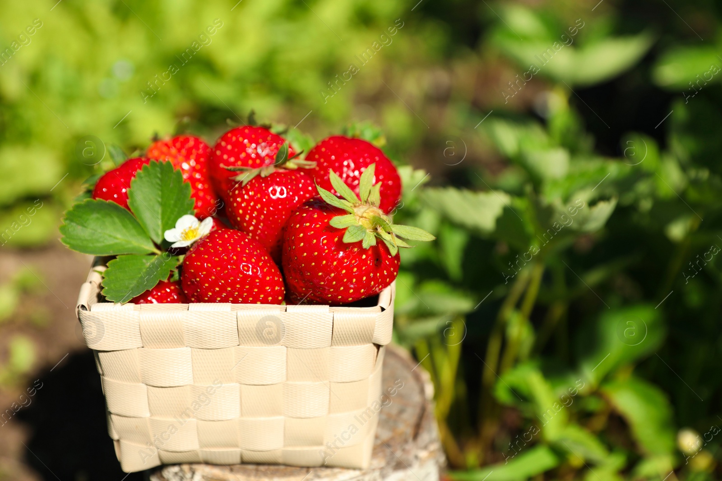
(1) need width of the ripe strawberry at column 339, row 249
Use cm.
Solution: Close to 4.1 centimeters.
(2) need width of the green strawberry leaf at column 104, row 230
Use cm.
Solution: Close to 2.1 centimeters.
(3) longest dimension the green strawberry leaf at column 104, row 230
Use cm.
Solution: Approximately 3.7 centimeters.
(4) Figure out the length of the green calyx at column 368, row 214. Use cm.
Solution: Maybe 4.0 centimeters.
